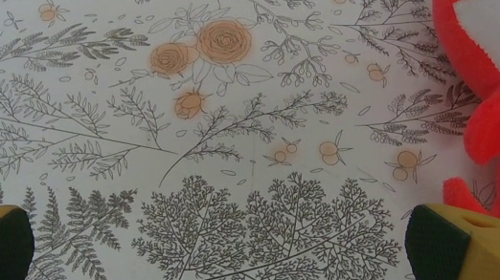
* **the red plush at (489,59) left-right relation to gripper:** Right
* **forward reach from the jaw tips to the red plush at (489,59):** 118 mm
